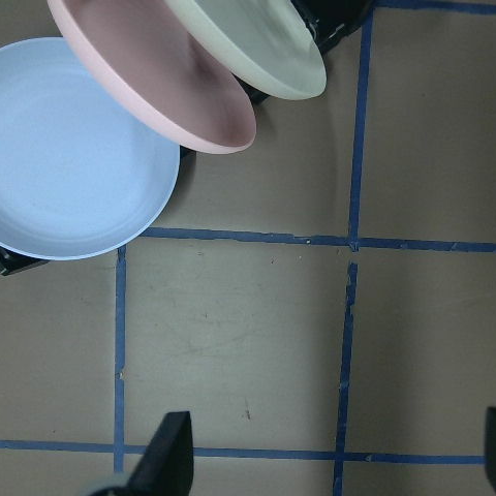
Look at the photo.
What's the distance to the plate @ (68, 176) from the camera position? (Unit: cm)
Maybe 46.9 cm.
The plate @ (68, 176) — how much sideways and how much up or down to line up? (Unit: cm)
Shift 23.9 cm left and 9.4 cm up.
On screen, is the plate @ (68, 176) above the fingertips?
Yes.
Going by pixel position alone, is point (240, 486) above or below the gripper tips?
In the image, point (240, 486) is below the gripper tips.
